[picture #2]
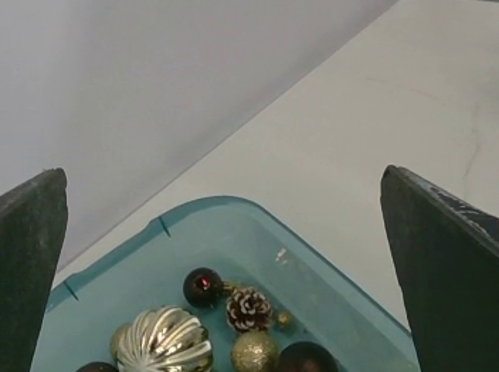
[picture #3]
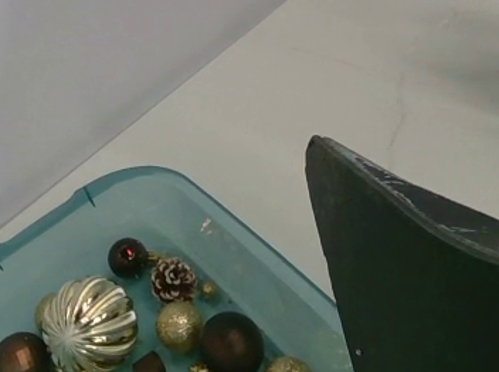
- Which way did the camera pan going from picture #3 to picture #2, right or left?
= left
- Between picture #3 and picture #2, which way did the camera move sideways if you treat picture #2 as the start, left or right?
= right
